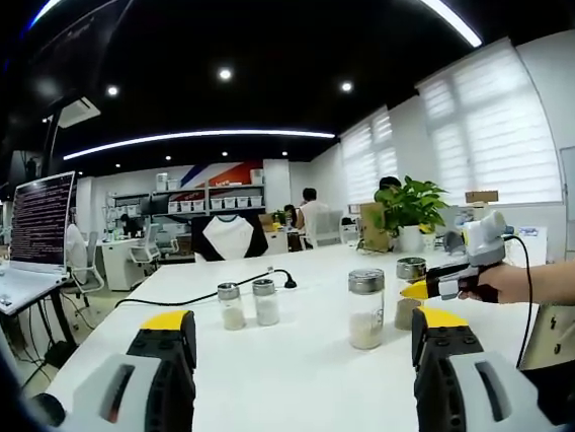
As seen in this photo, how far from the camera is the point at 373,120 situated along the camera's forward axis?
323.4cm

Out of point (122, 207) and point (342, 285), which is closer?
point (342, 285)

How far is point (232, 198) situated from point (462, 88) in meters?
4.961

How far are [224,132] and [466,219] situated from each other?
3.669 meters

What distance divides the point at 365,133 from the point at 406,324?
381.6 cm

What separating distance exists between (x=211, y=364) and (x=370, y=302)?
0.255 metres

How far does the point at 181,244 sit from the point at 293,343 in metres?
4.477

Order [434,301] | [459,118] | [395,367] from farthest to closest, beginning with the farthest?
[459,118] → [434,301] → [395,367]

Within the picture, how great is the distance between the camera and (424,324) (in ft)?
0.254

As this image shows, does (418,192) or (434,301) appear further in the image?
(418,192)

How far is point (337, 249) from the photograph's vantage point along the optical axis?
118.0 centimetres

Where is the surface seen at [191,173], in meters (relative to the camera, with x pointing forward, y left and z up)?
(4.980, 2.453, 1.063)

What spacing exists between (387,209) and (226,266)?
812mm

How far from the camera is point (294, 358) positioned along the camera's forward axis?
0.876 feet

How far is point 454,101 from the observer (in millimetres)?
1676

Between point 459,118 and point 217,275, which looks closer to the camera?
point 217,275

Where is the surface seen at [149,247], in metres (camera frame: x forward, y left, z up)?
(2.637, 2.048, -0.456)

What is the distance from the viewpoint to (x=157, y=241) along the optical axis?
11.973 feet

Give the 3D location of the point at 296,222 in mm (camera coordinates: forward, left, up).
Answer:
(3502, -141, -107)

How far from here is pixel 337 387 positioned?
7.52 inches

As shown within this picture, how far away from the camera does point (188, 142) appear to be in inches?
171.78

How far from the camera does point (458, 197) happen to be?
1889mm

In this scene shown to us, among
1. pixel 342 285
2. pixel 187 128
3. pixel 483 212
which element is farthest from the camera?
pixel 187 128
